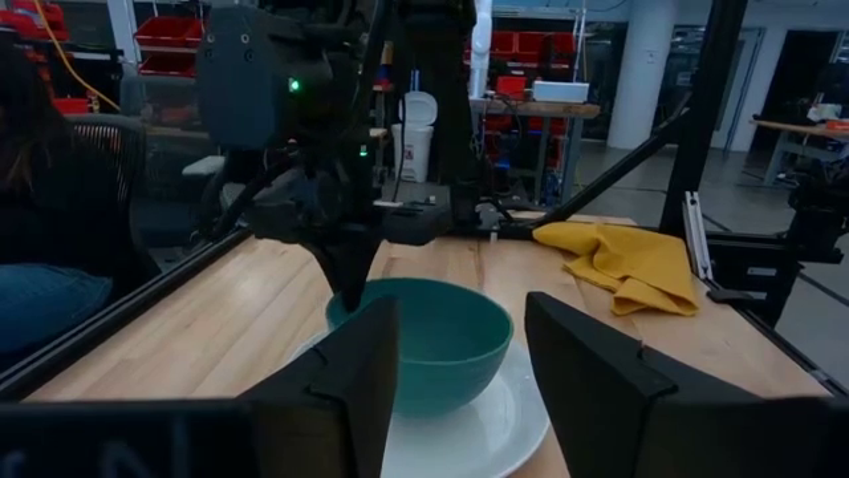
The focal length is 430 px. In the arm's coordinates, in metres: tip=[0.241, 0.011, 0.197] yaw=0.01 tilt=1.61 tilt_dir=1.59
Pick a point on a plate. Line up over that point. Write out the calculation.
Plate: pixel (511, 412)
Going straight down, the gripper lands: below the picture
Gap right in the picture: about 0.070 m
Gap up in the picture: about 0.200 m
Picture right, in the arm's axes = (cos(yaw), sin(yaw)) = (cos(0.01), sin(0.01)) = (1.000, 0.010)
Picture up, in the arm's axes = (-sin(yaw), cos(yaw)) = (-0.010, 1.000)
Move = gap right * picture right + gap up * picture up = 0.070 * (1.000, 0.010) + 0.200 * (-0.010, 1.000) = (0.068, 0.201) m
New position = tip + move = (0.241, 0.011) + (0.068, 0.201) = (0.309, 0.212) m
Distance to move = sqrt(0.068^2 + 0.201^2) = 0.212 m
Lined up already (within 0.02 m)? 0.212 >= 0.02, so no
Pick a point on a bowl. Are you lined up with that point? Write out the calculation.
Bowl: pixel (423, 344)
Going straight down, the gripper lands: below the picture
Gap right in the picture: about -0.005 m
Gap up in the picture: about 0.257 m
Picture right, in the arm's axes = (cos(yaw), sin(yaw)) = (cos(0.01), sin(0.01)) = (1.000, 0.010)
Picture up, in the arm's axes = (-sin(yaw), cos(yaw)) = (-0.010, 1.000)
Move = gap right * picture right + gap up * picture up = -0.005 * (1.000, 0.010) + 0.257 * (-0.010, 1.000) = (-0.008, 0.257) m
New position = tip + move = (0.241, 0.011) + (-0.008, 0.257) = (0.233, 0.268) m
Distance to move = sqrt((-0.008)^2 + 0.257^2) = 0.257 m
Lined up (within 0.02 m)? 0.257 >= 0.02, so no
